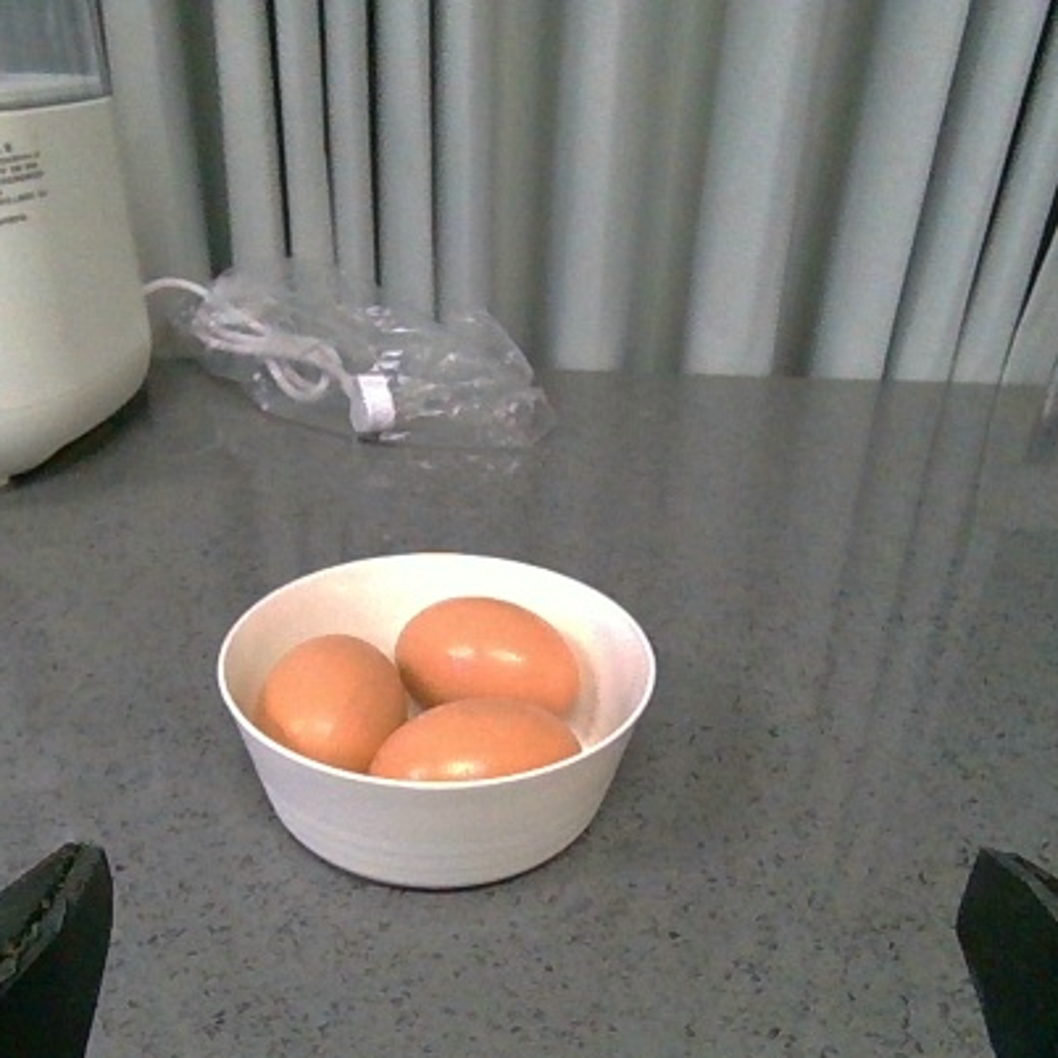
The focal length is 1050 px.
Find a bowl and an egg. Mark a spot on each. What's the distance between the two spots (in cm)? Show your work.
Bowl: pixel (427, 835), depth ≈ 24.8 cm
Egg: pixel (475, 738), depth ≈ 25.6 cm
Gap across the image ≈ 2.5 cm
Depth gap = 25.6 - 24.8 = 0.8 cm
Total distance = √(gap across the image² + depth gap²) = √(2.5² + 0.8²) = 2.6 cm
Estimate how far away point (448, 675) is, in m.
0.303
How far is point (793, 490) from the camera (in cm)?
50.8
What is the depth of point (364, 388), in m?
0.556
